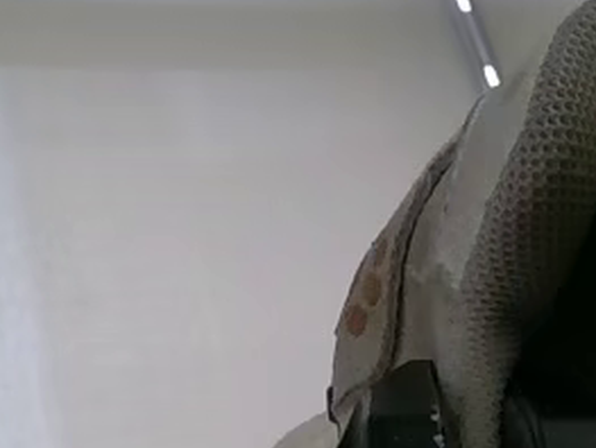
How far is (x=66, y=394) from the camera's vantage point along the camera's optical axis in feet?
2.628

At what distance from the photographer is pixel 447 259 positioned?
9.1 cm

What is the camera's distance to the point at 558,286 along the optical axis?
0.085 metres

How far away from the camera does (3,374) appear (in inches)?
31.32

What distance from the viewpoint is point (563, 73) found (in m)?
0.082

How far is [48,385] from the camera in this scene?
0.801m

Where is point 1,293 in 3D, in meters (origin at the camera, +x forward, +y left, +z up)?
(0.828, 0.266, -0.064)

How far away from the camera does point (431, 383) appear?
8.4cm

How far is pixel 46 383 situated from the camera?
80.1cm

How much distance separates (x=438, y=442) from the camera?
75 millimetres
